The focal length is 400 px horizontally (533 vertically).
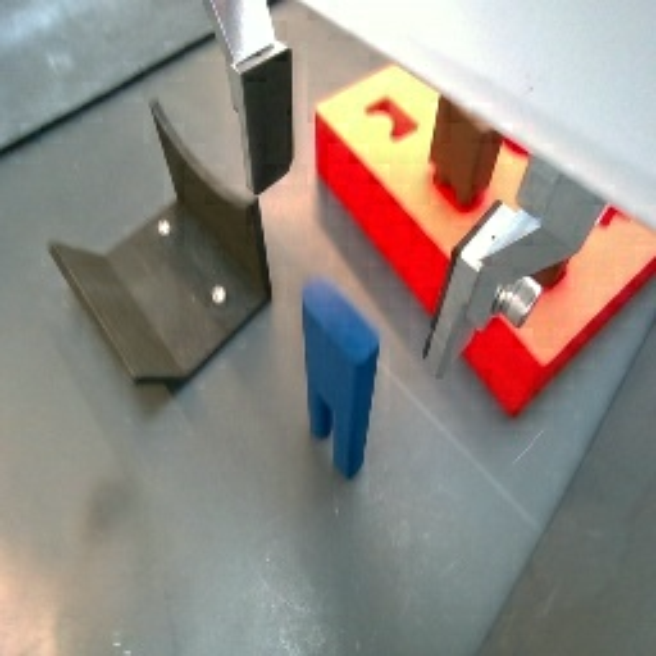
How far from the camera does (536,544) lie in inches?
8.85

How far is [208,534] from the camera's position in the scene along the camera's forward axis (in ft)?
0.757

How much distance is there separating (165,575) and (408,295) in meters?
0.213

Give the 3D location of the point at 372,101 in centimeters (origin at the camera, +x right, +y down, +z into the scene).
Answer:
(4.3, -14.2, 33.0)

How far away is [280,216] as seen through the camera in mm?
345

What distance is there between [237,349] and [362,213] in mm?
130

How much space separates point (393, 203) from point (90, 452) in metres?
0.237

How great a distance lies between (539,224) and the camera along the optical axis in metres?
0.089

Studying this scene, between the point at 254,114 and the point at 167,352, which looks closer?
the point at 254,114

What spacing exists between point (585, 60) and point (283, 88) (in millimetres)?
85

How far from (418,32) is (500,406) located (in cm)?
22.4

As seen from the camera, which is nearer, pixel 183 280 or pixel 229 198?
pixel 229 198

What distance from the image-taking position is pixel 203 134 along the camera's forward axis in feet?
1.309

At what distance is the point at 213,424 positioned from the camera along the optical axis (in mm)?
261

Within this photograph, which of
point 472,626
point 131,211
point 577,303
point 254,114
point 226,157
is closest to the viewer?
point 254,114

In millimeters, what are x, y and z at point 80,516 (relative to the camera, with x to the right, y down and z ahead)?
(-143, 83, 236)

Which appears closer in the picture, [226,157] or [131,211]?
[131,211]

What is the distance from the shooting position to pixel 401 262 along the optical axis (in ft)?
0.996

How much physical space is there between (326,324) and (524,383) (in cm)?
13.7

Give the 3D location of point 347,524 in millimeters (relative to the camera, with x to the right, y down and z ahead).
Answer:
(16, 84, 232)

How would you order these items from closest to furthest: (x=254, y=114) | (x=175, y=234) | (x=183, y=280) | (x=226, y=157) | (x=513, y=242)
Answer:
1. (x=513, y=242)
2. (x=254, y=114)
3. (x=183, y=280)
4. (x=175, y=234)
5. (x=226, y=157)

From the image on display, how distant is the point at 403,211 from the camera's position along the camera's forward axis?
0.911 ft

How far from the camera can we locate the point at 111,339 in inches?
9.69
